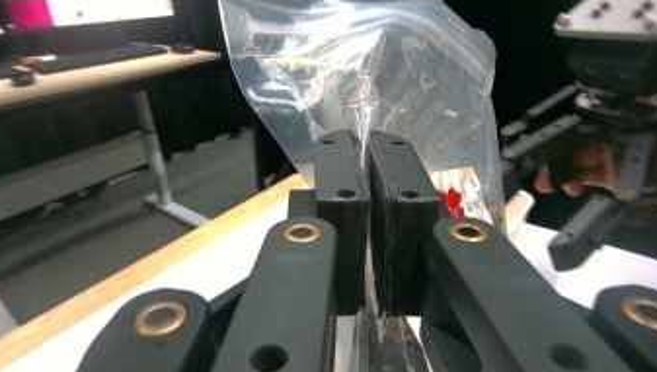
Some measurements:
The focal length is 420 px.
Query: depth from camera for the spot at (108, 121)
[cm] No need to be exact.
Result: approximately 206 cm
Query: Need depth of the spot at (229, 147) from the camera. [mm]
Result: approximately 2755 mm
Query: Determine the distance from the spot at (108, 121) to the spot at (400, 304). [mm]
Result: approximately 2284 mm
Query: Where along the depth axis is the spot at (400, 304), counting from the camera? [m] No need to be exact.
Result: approximately 0.09 m
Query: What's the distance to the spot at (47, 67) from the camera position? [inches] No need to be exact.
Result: approximately 52 in
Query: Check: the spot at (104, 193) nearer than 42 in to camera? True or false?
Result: false
